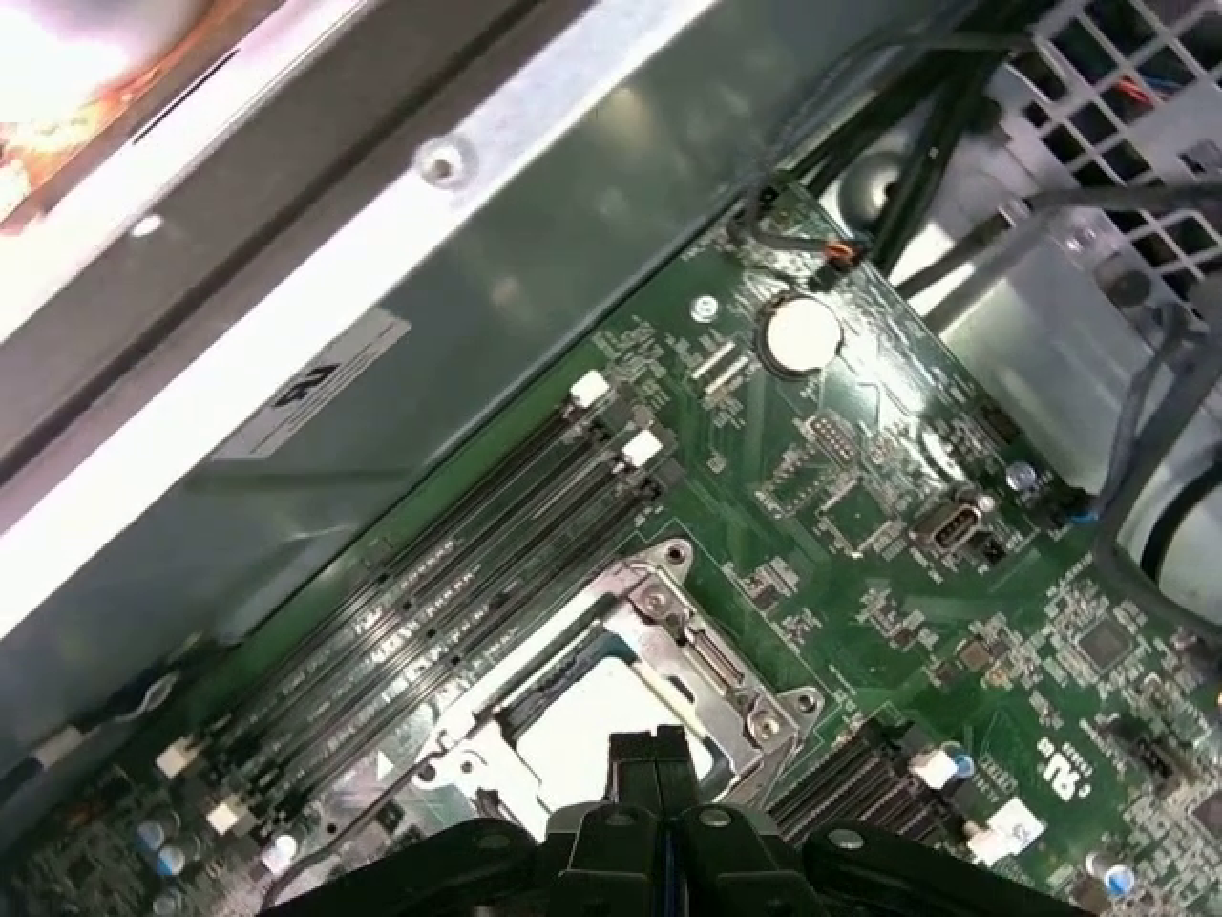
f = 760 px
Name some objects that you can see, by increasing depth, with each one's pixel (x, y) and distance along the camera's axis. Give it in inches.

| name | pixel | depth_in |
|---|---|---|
| black cable | [1161, 434] | 6.3 |
| black RAM slot | [279, 719] | 8.4 |
| green motherboard | [862, 522] | 8.4 |
| black cable | [398, 786] | 8.4 |
| black cable | [1165, 530] | 8.5 |
| black cable | [911, 197] | 8.7 |
| black cable | [991, 230] | 8.9 |
| black cable | [821, 167] | 9.0 |

